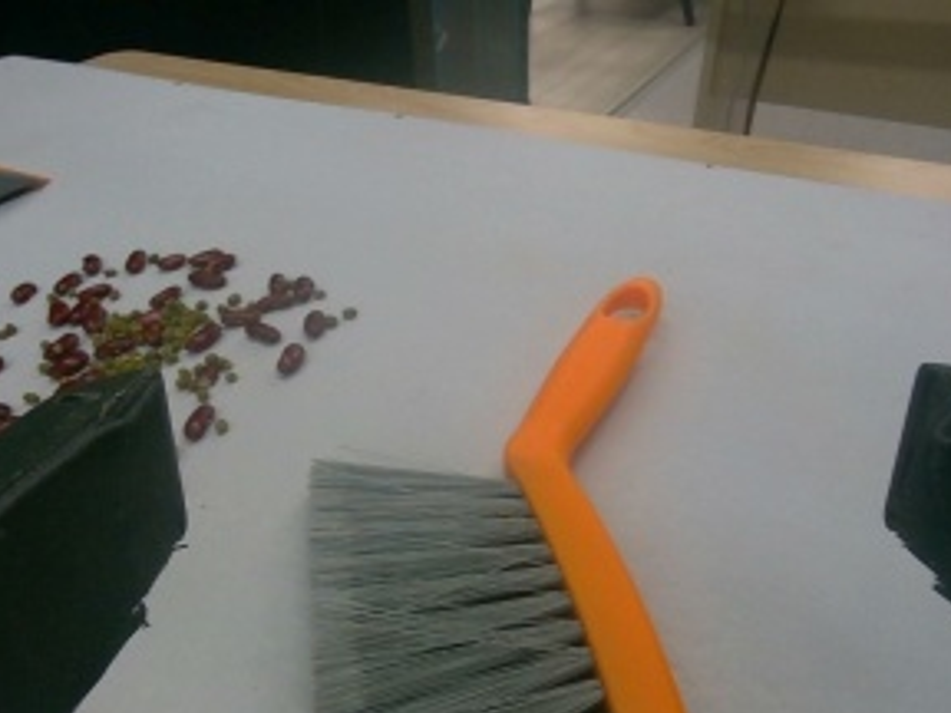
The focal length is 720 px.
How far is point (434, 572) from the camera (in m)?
0.194
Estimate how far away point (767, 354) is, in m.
0.268
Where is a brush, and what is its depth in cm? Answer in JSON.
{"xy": [500, 684], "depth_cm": 17.0}
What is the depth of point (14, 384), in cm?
27.1
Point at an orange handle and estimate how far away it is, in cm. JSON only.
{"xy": [596, 361], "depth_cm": 24.3}
